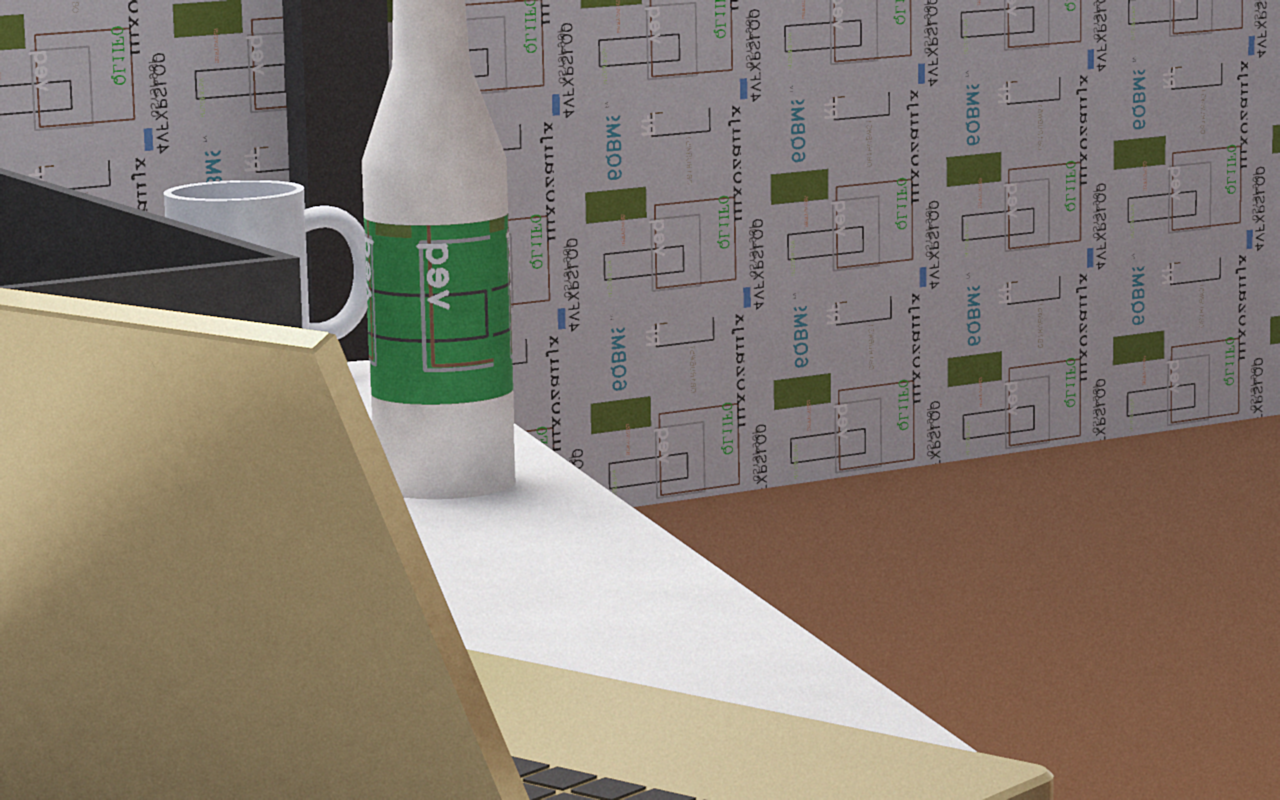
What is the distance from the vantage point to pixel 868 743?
3.788ft

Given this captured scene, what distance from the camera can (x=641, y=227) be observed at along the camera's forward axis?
211.80 inches

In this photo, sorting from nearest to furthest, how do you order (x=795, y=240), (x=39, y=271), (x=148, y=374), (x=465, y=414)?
1. (x=148, y=374)
2. (x=465, y=414)
3. (x=39, y=271)
4. (x=795, y=240)

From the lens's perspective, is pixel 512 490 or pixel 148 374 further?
pixel 512 490

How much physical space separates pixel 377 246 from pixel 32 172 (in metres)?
3.454

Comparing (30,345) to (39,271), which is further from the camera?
(39,271)

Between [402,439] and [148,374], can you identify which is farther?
[402,439]

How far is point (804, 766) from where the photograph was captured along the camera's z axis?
1.132m

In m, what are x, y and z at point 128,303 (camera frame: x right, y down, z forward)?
(-0.190, -0.036, 1.395)

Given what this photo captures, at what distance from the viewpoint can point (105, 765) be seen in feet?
3.405

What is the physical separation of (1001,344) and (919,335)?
15.1 centimetres

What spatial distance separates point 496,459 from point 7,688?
0.537 meters

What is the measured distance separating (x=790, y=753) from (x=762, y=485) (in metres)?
4.405

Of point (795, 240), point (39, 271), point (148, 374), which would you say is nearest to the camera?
point (148, 374)

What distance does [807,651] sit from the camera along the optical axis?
1308 millimetres

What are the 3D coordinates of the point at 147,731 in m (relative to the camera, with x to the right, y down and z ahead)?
(-0.133, 0.089, 1.012)

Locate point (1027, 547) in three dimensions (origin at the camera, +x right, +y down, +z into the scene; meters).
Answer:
(0.532, 0.202, 5.151)

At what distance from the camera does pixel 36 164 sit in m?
4.925

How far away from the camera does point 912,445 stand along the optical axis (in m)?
5.667

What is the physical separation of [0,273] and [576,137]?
3.626 meters

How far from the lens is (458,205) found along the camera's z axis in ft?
5.039

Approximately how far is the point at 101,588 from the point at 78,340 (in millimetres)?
92

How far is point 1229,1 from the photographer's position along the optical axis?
229.10 inches
